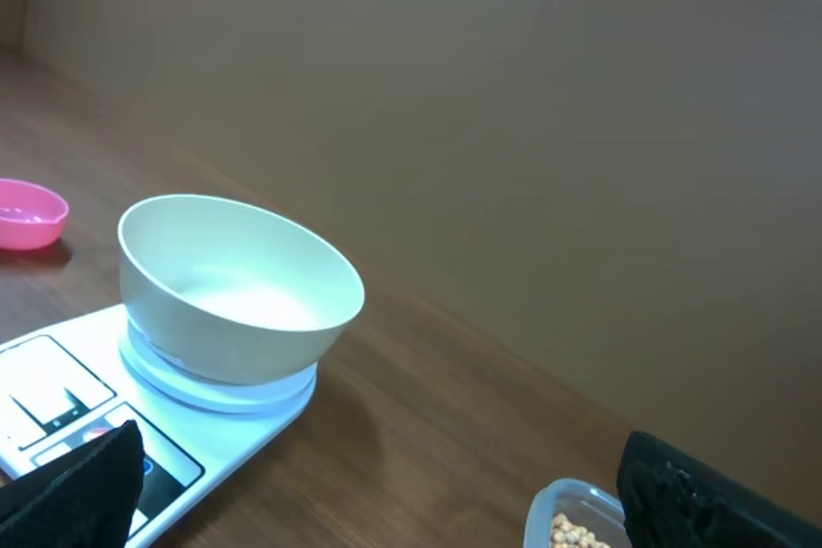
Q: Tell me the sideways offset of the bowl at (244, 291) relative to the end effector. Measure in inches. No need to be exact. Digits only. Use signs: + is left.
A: +4
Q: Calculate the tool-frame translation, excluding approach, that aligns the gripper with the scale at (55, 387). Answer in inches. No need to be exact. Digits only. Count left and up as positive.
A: [+7, -4]
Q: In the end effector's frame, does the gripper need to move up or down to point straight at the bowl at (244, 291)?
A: down
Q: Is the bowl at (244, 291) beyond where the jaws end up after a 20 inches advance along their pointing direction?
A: Nope.
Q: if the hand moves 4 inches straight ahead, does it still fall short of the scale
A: Yep.
